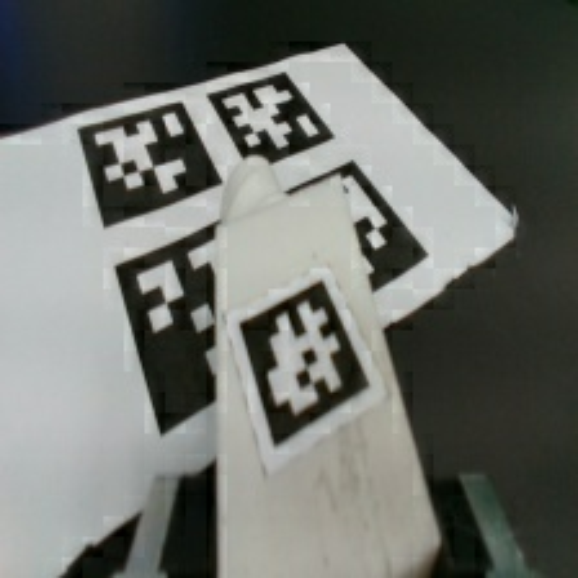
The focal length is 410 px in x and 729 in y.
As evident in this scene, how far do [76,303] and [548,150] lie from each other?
233 millimetres

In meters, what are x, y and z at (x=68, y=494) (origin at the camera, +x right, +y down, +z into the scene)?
(-0.055, 0.029, 0.100)

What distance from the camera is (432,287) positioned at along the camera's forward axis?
0.154 m

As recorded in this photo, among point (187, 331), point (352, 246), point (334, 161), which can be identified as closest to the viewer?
point (352, 246)

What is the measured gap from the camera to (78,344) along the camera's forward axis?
12.3 centimetres

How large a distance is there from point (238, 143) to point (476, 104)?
0.146 m

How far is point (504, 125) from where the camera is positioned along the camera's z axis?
23.4 cm

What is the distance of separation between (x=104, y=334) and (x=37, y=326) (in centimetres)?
2.0

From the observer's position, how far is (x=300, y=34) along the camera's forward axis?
26.7 cm

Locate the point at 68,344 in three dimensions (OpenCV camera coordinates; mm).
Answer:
(-67, 10, 122)

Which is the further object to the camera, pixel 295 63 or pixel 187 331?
pixel 295 63

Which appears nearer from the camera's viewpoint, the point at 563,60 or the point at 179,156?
the point at 179,156

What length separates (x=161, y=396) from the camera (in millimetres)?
116

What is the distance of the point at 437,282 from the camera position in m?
0.156

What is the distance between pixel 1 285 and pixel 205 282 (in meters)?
0.064

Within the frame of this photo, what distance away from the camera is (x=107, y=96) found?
0.199 metres

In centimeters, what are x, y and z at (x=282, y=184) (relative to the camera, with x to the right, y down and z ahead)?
(-0.5, -2.5, 17.8)

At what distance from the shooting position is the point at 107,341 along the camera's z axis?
12.4cm

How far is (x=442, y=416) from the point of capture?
12.5 centimetres

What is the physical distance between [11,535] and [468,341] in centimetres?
13.7

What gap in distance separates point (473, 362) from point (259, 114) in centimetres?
12.2

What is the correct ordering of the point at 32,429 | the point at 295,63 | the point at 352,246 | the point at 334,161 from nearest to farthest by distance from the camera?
the point at 352,246 < the point at 32,429 < the point at 334,161 < the point at 295,63

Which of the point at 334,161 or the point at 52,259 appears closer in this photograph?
the point at 52,259
